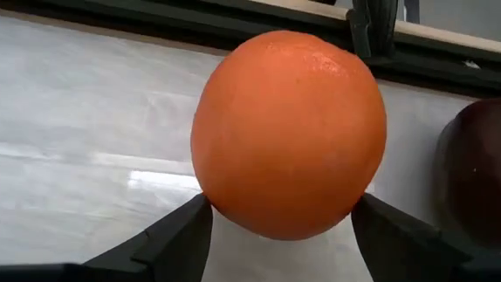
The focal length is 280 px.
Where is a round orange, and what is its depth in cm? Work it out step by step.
Location: (289, 132)
Opposite edges: (242, 225), (332, 45)
Size in pixels = √((332 - 242)² + (225 - 45)²) = 201 px
Physical size ≈ 6.2 cm
Distance from the camera = focal length × physical size / size in pixels = 280 × 6.2 / 201 = 8.6 cm
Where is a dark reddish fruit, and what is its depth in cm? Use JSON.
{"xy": [488, 175], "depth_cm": 12.2}
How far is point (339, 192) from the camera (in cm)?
8.4
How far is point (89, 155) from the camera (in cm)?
14.1
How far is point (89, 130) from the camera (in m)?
0.14
